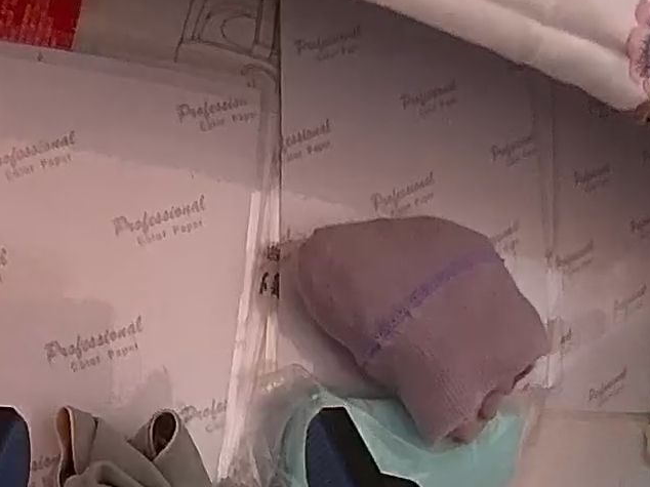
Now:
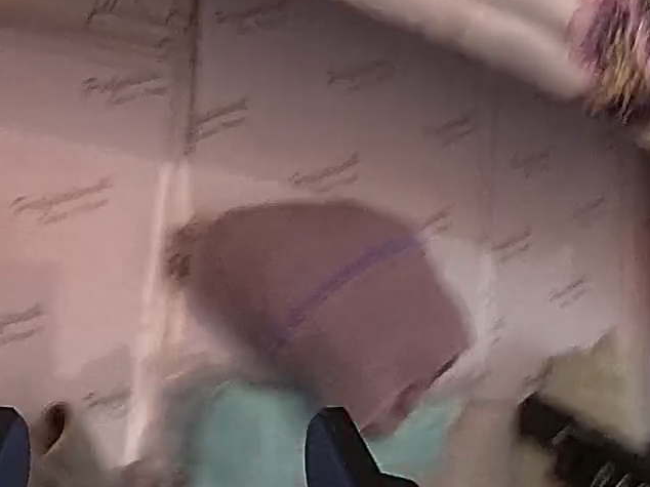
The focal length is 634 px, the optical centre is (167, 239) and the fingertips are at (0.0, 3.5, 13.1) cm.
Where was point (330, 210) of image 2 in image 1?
[411, 226]
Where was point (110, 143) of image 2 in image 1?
[202, 165]
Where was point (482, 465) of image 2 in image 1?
[555, 472]
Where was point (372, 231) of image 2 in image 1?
[450, 245]
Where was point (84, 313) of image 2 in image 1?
[181, 329]
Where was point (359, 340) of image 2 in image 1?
[443, 350]
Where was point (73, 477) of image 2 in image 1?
[174, 486]
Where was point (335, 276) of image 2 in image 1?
[417, 290]
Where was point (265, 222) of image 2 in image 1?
[350, 239]
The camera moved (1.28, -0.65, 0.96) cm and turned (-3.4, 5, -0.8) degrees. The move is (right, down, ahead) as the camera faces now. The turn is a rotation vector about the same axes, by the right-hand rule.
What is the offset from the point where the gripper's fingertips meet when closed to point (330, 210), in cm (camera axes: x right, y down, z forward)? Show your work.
Match in image 1: (411, 226)
Lens distortion: too large to triangulate
Depth ~ 19.5 cm
Right of the camera = (x - centre x) * depth / focal length = (330 - 167) * 19.5 / 634 = 5.0 cm
Down from the camera = (y - centre y) * depth / focal length = (210 - 239) * 19.5 / 634 = -0.9 cm
Offset = (right, down, depth) - fingertips = (5.0, -0.9, 19.5) - (0.0, 3.5, 13.1) = (5.0, -4.4, 6.4) cm
Would the fingertips close on that exact spot? no
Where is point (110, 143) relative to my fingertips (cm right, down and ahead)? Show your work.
Match in image 1: (202, 165)
Lens distortion: small
Without the rotation = (202, 165) rotated by (3.4, -5, 0.8) degrees = (148, 127)
Parallax in x = 148 - 110 = 38 px
Pixels from centre = 148 - 167 = -19 px
Depth = (focal length * move right - pixels from centre * move ahead) / parallax = (634 * 1.28 - (-19) * 0.96) / 38 = (811.52 - (-18.24)) / 38 = 829.76 / 38 = 21.8 cm
Right of the camera = (x - centre x) * depth / focal length = (110 - 167) * 21.8 / 634 = -2.0 cm
Down from the camera = (y - centre y) * depth / focal length = (143 - 239) * 21.8 / 634 = -3.3 cm
Offset = (right, down, depth) - fingertips = (-2.0, -3.3, 21.8) - (0.0, 3.5, 13.1) = (-2.0, -6.8, 8.7) cm
Would the fingertips close on that exact spot? no
